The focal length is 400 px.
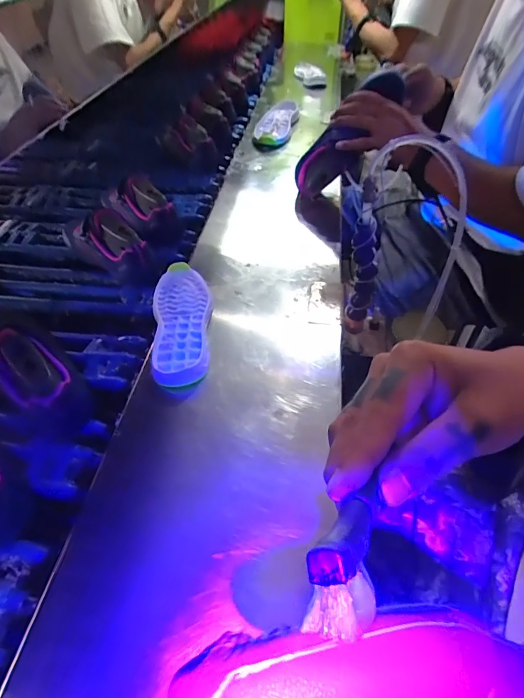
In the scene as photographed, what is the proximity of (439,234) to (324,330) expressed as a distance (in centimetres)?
41.5

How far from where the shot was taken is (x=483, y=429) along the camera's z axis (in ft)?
0.651

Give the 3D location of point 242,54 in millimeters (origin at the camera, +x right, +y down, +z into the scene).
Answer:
(-68, -1028, 1349)

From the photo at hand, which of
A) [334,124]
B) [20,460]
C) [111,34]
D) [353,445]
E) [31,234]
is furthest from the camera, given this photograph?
[111,34]

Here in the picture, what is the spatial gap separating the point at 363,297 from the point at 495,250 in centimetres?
41.1

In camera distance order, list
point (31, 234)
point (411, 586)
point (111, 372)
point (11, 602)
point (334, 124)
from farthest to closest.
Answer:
point (31, 234)
point (334, 124)
point (111, 372)
point (411, 586)
point (11, 602)

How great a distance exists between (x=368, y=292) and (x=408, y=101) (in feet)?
1.625

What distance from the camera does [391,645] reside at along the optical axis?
134mm

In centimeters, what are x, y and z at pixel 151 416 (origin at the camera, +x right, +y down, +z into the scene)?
(-12.3, 7.4, 44.3)

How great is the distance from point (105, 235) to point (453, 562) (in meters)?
0.614

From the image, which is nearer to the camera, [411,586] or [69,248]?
[411,586]

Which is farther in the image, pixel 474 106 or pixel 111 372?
pixel 474 106

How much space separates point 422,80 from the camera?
0.756m

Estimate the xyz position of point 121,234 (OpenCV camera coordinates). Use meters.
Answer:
(-0.210, -0.173, 0.586)

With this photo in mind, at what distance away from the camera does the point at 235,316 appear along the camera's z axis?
54.3 cm

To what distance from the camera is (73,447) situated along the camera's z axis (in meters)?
0.450

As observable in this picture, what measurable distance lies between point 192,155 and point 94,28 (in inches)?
29.88

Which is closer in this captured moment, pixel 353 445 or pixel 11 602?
pixel 353 445

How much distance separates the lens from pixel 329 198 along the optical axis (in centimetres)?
77.8

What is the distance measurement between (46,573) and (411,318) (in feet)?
1.734

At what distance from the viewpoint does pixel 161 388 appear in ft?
1.532

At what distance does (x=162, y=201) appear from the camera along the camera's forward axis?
65.9cm

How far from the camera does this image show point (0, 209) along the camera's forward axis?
834 millimetres
